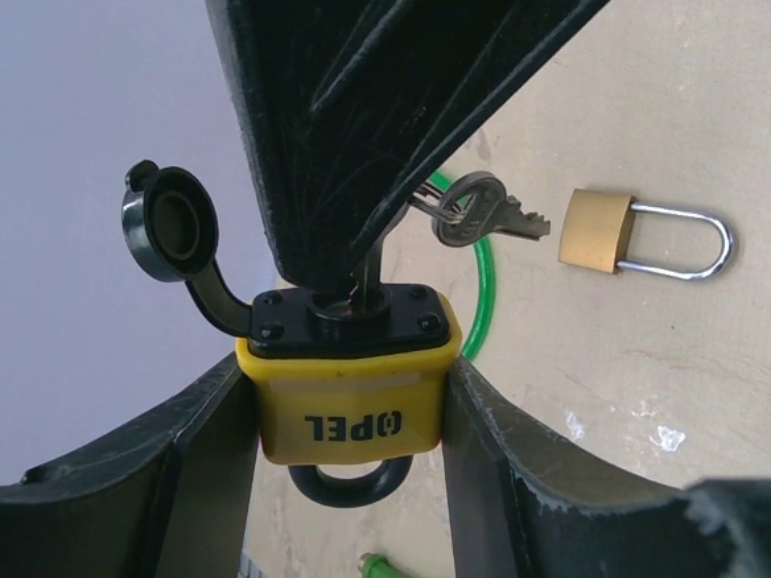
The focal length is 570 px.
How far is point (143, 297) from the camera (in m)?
0.689
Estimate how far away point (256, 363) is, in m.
0.116
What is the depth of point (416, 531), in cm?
53.5
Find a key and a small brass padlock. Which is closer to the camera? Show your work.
Key: pixel (491, 209), depth: about 13.1 cm
Small brass padlock: pixel (597, 228), depth: about 40.3 cm
Comparison: 13.1 < 40.3
Closer to the camera: key
